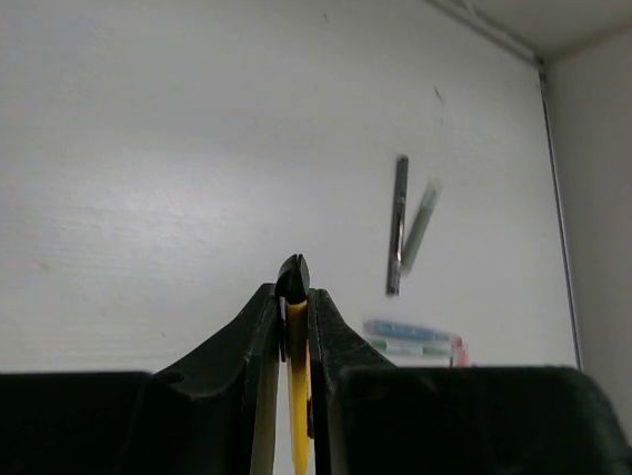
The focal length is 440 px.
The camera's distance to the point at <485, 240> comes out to 51.5 centimetres.
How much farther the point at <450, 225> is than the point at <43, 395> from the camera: 44.7 centimetres.
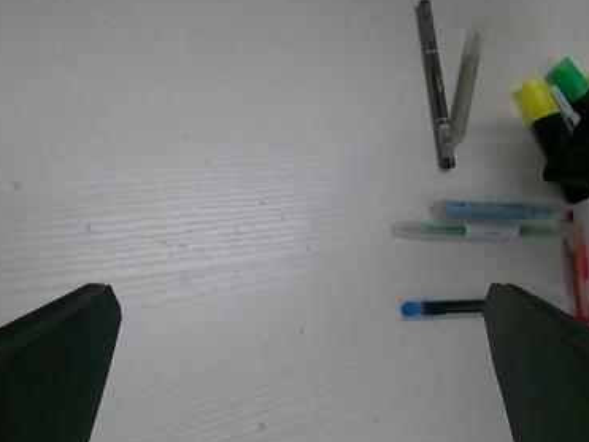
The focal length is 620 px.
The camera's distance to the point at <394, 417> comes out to 36.1 centimetres.
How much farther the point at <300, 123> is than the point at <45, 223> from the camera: 8.2 centimetres.
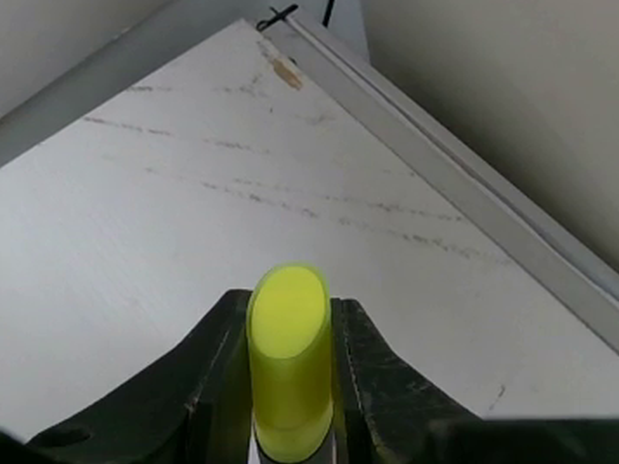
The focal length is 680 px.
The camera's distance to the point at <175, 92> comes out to 43.7 centimetres.
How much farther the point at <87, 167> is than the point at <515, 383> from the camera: 6.0 centimetres.
